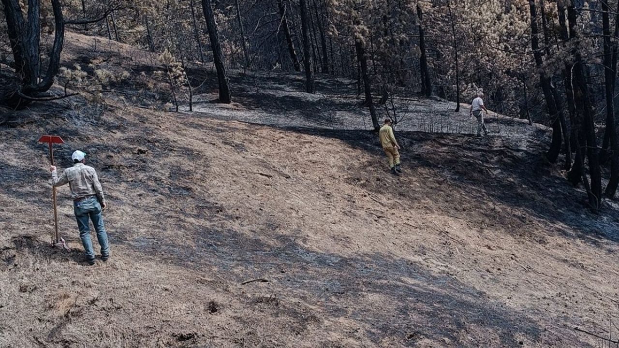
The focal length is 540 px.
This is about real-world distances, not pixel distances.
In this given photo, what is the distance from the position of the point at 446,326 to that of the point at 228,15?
3881cm

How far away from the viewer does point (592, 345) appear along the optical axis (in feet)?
26.3

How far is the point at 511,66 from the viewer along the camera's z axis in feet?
86.4

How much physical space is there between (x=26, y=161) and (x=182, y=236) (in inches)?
160

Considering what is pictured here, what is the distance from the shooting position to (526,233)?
50.4 feet

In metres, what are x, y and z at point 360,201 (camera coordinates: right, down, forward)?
(1.33, 0.73, 14.25)

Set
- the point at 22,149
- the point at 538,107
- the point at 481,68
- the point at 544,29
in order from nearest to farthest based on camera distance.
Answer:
the point at 22,149 → the point at 544,29 → the point at 481,68 → the point at 538,107

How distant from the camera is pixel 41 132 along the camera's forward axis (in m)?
12.2

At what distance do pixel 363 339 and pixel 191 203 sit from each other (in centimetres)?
557

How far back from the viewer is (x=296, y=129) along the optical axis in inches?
746

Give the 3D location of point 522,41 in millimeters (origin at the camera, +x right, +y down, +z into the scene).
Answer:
(10674, -6642, 27156)

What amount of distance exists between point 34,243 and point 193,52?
115 ft

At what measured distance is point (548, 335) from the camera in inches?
311

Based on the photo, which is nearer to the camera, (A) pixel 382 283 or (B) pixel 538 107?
(A) pixel 382 283

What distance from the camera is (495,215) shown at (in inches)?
631

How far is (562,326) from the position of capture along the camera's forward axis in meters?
8.62

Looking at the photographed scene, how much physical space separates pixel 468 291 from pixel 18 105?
1084cm

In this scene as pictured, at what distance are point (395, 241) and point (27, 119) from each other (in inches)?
351

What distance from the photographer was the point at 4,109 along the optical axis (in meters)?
12.7

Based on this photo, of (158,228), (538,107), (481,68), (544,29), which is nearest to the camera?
(158,228)

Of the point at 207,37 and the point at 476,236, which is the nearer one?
the point at 476,236

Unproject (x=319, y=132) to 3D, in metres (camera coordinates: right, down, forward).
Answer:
(0.35, -1.48, 19.14)

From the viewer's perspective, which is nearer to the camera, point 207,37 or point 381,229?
point 381,229
